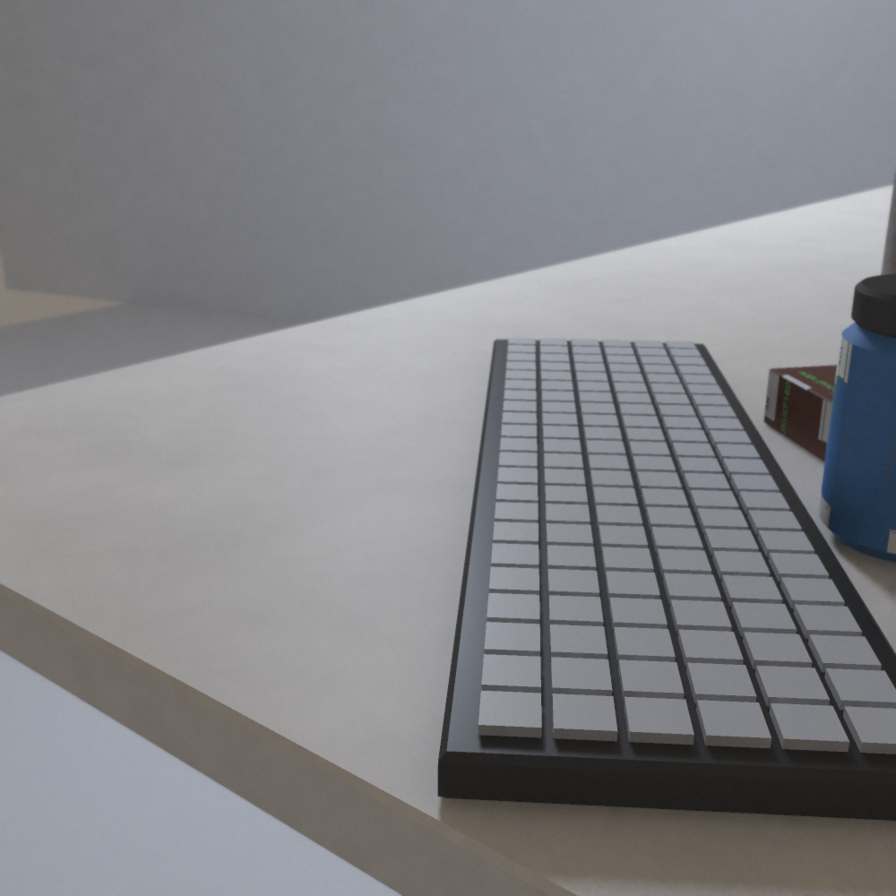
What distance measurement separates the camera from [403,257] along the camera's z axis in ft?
14.888

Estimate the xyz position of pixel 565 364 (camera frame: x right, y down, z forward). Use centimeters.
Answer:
(6.6, -4.7, 60.7)

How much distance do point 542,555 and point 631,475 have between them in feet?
0.295

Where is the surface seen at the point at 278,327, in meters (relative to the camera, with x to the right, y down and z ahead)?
(-0.743, -0.527, 4.761)

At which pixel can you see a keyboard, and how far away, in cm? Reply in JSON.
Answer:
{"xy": [654, 604], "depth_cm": 33.8}

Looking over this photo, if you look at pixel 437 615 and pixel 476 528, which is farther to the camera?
pixel 476 528

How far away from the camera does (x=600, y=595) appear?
0.350 meters

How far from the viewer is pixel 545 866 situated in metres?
0.251

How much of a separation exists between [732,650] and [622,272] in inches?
27.36

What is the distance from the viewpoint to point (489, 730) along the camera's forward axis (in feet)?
0.906

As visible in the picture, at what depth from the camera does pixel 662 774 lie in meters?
0.266

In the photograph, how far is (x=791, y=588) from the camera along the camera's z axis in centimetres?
34.9

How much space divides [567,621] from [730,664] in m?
0.049

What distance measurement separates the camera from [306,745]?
296 mm

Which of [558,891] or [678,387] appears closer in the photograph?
[558,891]

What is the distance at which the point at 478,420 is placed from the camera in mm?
565

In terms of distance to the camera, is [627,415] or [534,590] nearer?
[534,590]

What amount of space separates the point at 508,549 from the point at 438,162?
4.141 metres
